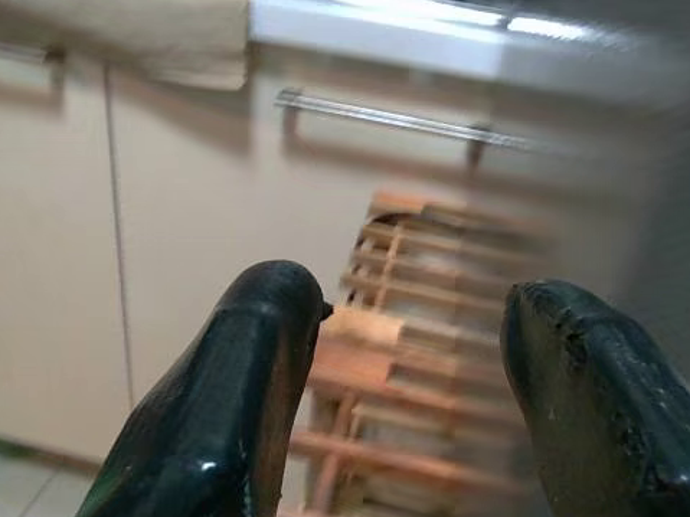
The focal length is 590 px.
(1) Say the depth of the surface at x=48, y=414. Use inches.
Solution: 34.4 in.
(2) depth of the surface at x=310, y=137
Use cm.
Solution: 56.9 cm.
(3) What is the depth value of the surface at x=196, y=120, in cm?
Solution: 58.8 cm.
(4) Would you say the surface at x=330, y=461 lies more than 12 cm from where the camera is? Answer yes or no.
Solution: Yes.
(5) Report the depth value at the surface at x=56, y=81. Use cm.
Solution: 60.0 cm.
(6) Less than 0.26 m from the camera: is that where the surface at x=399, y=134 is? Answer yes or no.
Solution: No.
